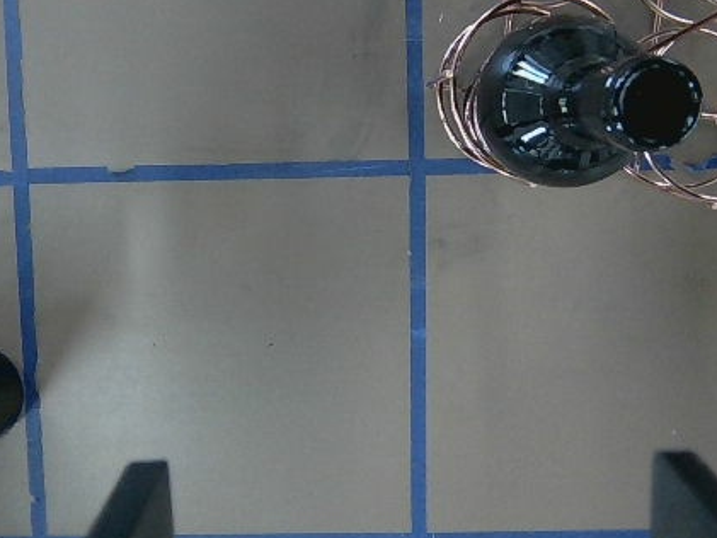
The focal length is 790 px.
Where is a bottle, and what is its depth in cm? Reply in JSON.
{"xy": [569, 92], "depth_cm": 28.2}
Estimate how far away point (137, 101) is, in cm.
48.5
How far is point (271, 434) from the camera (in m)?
0.50
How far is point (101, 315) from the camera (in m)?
0.50
